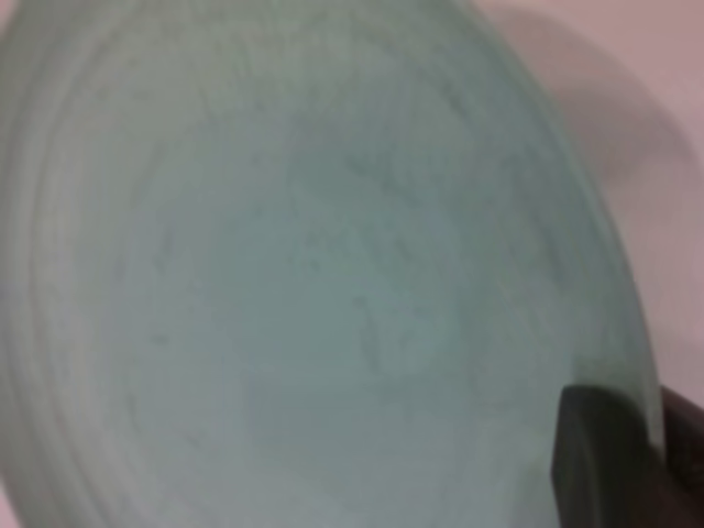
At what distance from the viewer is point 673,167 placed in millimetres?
176

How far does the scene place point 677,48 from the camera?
0.563ft

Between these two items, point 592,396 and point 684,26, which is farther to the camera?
point 684,26

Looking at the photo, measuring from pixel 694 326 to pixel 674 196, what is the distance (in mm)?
34

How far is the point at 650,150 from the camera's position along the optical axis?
178 mm

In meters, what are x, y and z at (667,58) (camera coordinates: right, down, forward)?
(0.082, -0.054, 0.173)

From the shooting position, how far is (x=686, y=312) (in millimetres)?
176

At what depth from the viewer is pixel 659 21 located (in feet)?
0.566

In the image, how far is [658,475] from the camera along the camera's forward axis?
94 mm

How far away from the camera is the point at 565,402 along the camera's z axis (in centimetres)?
11.8

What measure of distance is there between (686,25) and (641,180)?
0.040 metres

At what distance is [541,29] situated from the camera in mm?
186

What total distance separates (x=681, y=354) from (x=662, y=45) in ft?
0.263

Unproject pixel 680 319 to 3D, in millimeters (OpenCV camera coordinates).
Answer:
(88, 13, 177)

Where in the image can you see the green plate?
(330, 276)

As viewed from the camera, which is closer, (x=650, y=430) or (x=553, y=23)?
(x=650, y=430)
